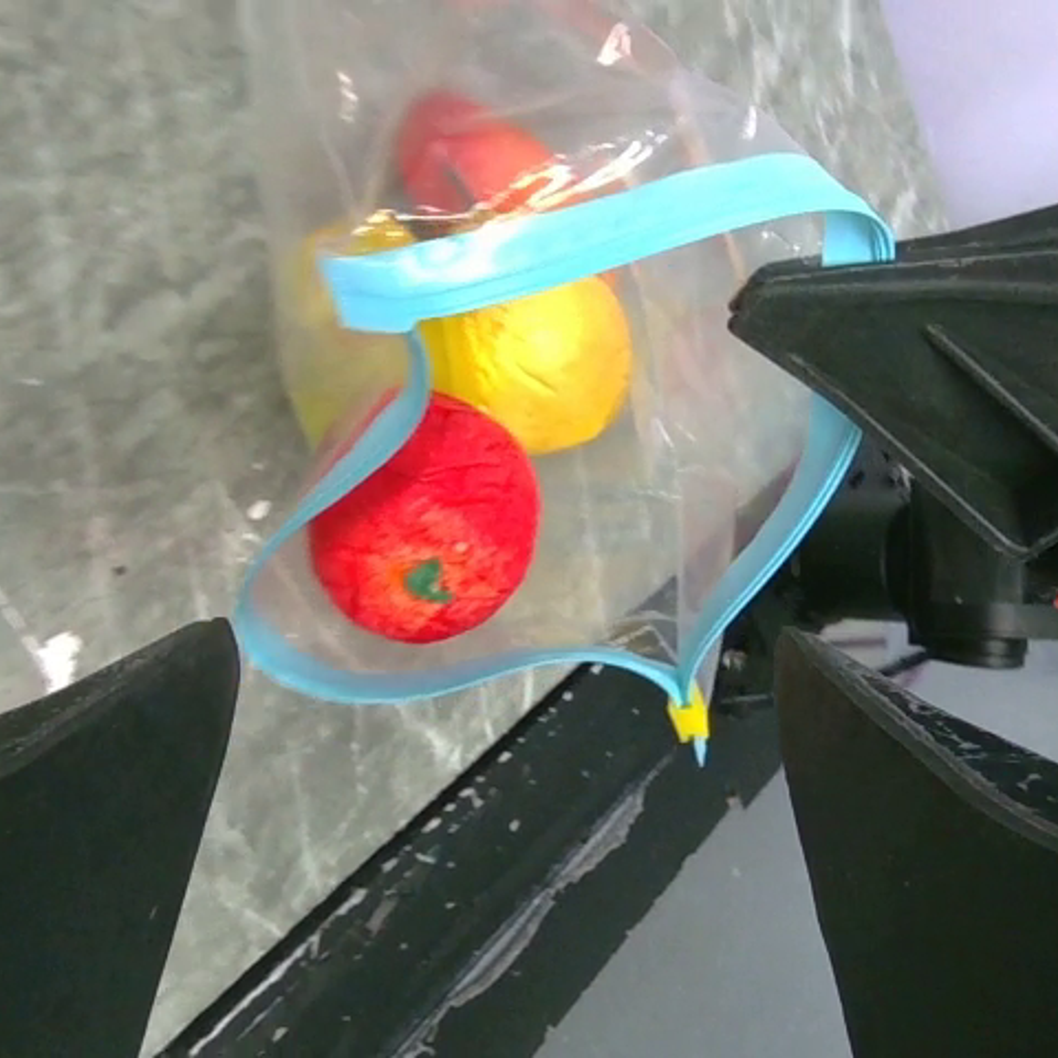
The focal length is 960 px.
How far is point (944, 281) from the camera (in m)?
0.17
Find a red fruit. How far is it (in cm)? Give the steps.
Location: (424, 541)
Edges: (351, 619), (519, 448)
Apparent span = sqrt((519 - 351)^2 + (619 - 448)^2) = 240 px
True span: about 6.4 cm
Depth = focal length * true span / apparent span = 960 * 6.4 / 240 = 25.6 cm
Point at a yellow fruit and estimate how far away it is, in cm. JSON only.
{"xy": [527, 358], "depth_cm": 28.5}
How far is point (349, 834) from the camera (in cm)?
35.5
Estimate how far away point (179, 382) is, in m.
0.32
